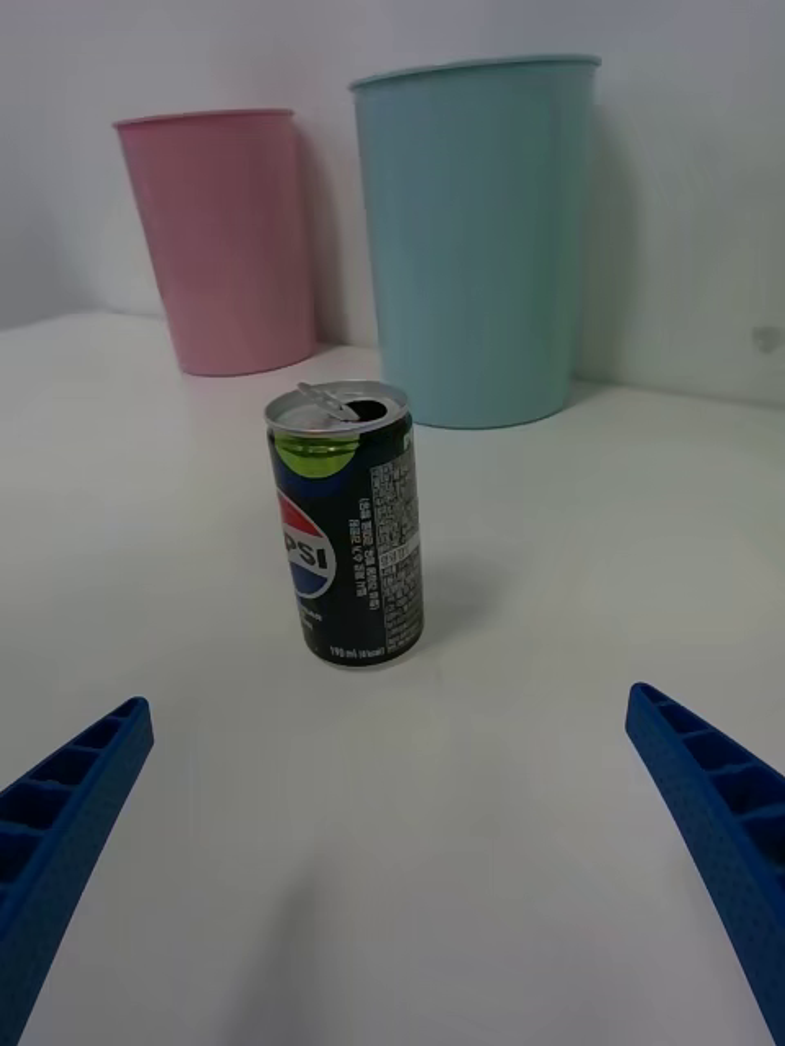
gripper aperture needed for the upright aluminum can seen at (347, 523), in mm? 52 mm or so.
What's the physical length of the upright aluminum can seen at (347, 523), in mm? Somewhere around 113 mm.
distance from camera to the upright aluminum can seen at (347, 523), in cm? About 23 cm.
